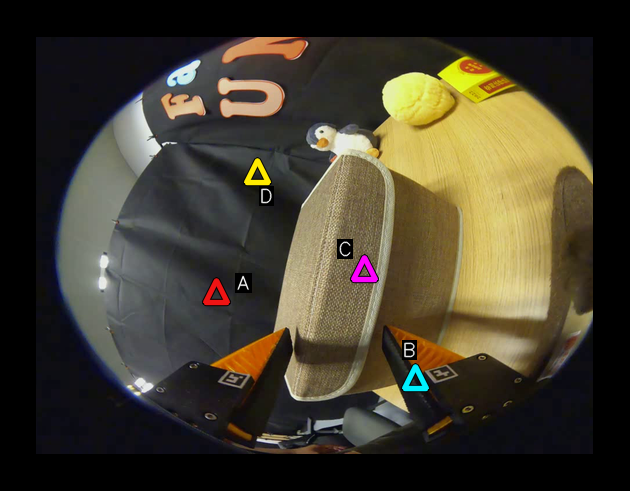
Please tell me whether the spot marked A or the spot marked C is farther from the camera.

spot marked A

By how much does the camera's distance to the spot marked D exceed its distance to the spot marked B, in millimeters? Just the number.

823

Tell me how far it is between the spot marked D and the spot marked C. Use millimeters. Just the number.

947

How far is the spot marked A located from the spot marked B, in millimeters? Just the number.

896

